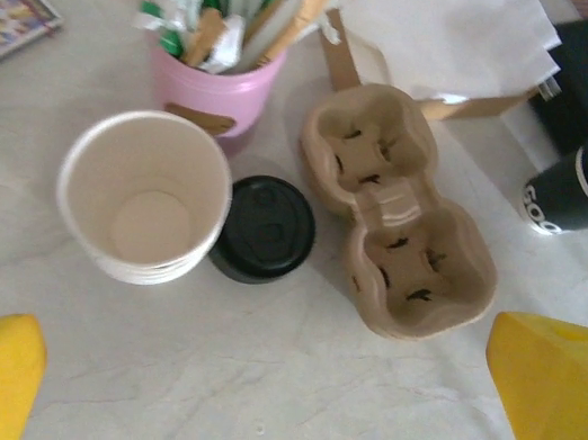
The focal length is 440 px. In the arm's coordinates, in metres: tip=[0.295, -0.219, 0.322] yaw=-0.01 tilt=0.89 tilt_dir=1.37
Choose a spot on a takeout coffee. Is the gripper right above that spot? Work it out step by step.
Takeout coffee: at (573, 197)
Spot straight below the gripper: (181, 360)
Error right in the image ≈ 0.348 m
Error up in the image ≈ 0.135 m
Image right, in the arm's axes = (cos(yaw), sin(yaw)) = (cos(-0.01), sin(-0.01)) = (1.000, -0.010)
Image up, in the arm's axes = (-sin(yaw), cos(yaw)) = (0.010, 1.000)
Move = error right × image right + error up × image up = 0.348 × (1.000, -0.010) + 0.135 × (0.010, 1.000) = (0.349, 0.132) m
Goal = tip + move = (0.295, -0.219) + (0.349, 0.132) = (0.644, -0.087) m
Distance to move = √(0.349² + 0.132²) = 0.373 m
Lined up (within 0.02 m)? 0.373 ≥ 0.02, so no
